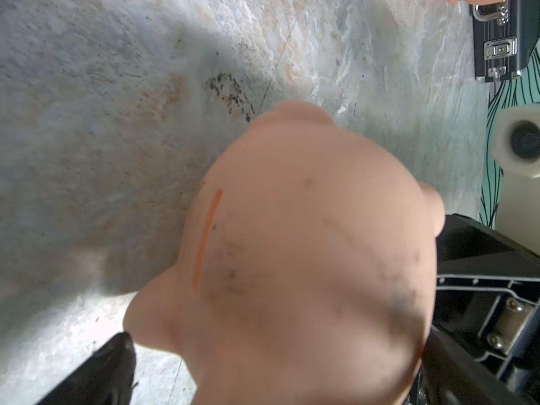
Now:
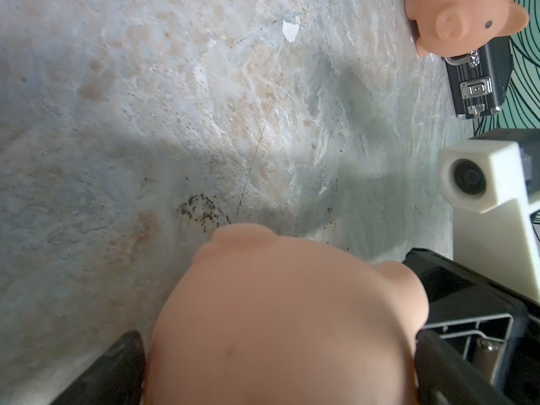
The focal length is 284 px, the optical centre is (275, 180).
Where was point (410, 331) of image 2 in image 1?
moved
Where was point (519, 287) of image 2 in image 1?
moved
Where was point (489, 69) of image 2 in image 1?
[517, 28]
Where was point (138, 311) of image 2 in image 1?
[166, 168]
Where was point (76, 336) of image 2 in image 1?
[110, 172]
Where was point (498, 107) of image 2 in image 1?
[519, 72]
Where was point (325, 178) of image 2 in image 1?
[344, 99]
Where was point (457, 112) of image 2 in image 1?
[477, 74]
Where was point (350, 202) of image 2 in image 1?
[365, 130]
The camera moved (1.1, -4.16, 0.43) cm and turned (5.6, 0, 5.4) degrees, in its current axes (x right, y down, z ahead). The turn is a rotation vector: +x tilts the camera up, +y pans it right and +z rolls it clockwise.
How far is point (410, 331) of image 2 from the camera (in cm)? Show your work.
Match in image 1: it moved, so can't triangulate
Depth ≈ 9.6 cm
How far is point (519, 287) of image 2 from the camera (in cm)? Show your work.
Match in image 1: it moved, so can't triangulate
Depth ≈ 15.7 cm
